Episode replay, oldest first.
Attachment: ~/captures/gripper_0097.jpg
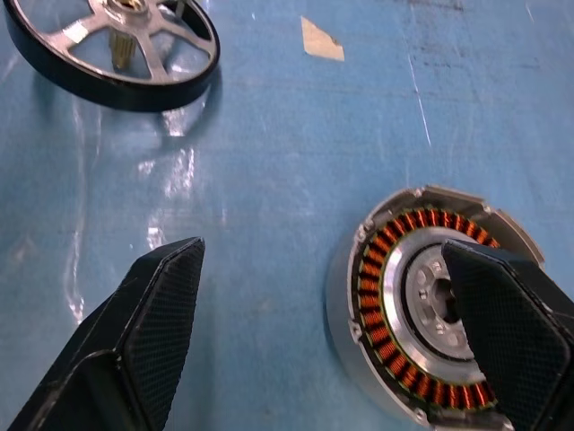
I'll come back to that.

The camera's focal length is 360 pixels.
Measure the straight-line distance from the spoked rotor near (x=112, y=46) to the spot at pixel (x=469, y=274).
Around 165mm
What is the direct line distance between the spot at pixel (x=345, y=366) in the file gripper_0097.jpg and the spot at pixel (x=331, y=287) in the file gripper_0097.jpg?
Around 31mm
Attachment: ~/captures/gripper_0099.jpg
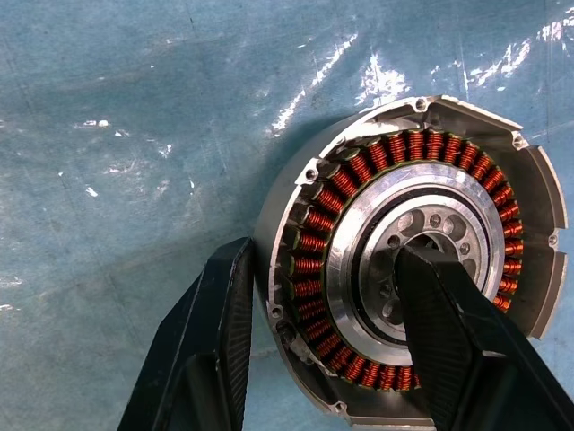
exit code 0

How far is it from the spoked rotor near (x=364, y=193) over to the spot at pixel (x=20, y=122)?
Around 92mm
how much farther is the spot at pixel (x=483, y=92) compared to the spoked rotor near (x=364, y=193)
Around 34mm
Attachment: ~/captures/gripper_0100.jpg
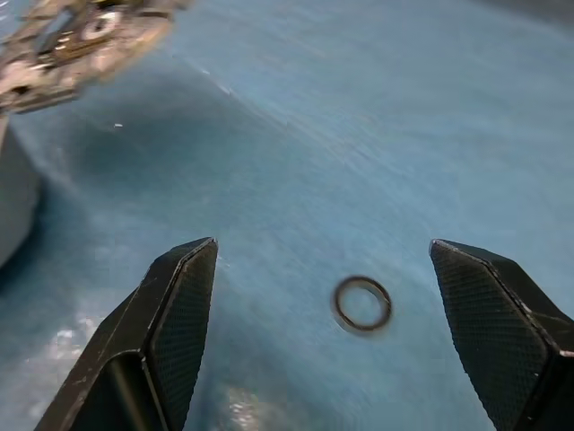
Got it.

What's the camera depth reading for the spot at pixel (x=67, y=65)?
Around 122mm
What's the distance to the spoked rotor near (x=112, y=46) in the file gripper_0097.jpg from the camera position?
Around 153mm
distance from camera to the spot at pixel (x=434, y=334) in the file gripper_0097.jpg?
Around 129mm
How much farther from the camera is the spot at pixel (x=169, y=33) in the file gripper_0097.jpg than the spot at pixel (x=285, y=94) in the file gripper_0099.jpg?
56mm
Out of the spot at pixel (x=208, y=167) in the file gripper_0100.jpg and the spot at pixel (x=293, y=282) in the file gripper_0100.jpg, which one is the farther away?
The spot at pixel (x=208, y=167) in the file gripper_0100.jpg
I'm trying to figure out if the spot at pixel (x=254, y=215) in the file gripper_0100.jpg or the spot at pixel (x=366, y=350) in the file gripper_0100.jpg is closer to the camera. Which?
The spot at pixel (x=366, y=350) in the file gripper_0100.jpg
